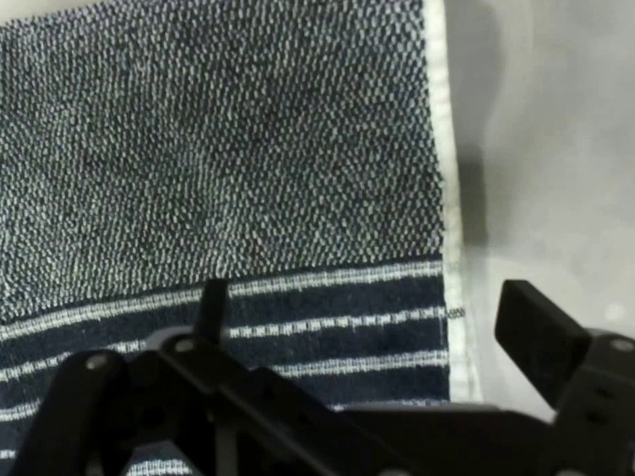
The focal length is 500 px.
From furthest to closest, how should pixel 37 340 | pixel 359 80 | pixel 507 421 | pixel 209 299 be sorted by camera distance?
pixel 37 340, pixel 359 80, pixel 209 299, pixel 507 421

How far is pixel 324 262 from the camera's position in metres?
0.210

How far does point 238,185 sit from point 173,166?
3.0 cm

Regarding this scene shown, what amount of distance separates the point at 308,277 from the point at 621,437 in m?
0.138

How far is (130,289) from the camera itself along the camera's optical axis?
0.698 feet

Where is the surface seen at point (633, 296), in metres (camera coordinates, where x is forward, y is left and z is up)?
(0.225, -0.135, -0.025)

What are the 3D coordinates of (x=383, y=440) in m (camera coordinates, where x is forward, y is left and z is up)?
(0.087, -0.011, -0.035)

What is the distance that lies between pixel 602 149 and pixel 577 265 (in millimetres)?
49

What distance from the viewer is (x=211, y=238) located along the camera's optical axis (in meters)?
0.210

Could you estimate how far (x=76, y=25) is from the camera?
0.637 ft

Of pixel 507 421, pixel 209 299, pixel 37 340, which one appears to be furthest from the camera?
pixel 37 340

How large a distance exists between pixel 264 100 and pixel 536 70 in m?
0.110

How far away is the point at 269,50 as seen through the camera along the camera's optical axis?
193 millimetres

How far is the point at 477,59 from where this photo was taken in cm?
20.8

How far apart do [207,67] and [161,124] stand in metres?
0.031

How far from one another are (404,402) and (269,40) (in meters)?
0.161

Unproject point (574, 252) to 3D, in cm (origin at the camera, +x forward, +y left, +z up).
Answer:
(22.2, -10.9, -0.6)

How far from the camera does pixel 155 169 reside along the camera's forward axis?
0.678ft

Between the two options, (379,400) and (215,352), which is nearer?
(215,352)

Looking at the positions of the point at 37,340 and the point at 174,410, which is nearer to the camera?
the point at 174,410

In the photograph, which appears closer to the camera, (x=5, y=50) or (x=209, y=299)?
(x=209, y=299)

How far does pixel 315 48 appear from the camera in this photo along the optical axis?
0.192m

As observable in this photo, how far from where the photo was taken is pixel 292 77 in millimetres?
196
